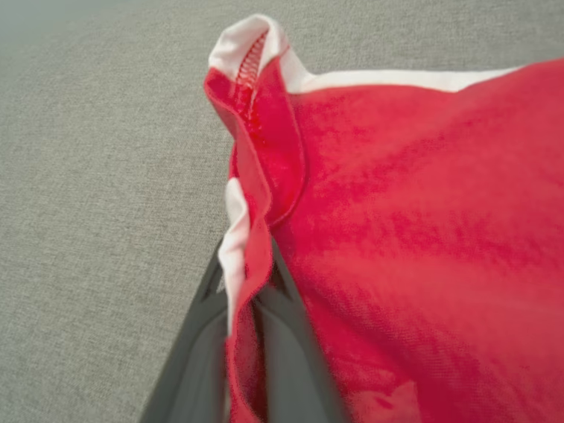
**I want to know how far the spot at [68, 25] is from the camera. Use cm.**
31.1

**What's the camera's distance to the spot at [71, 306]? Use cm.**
15.9

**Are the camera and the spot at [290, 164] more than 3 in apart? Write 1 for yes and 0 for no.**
1

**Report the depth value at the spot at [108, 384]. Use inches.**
5.4

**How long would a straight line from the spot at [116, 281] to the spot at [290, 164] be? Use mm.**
95

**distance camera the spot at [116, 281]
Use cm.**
15.9

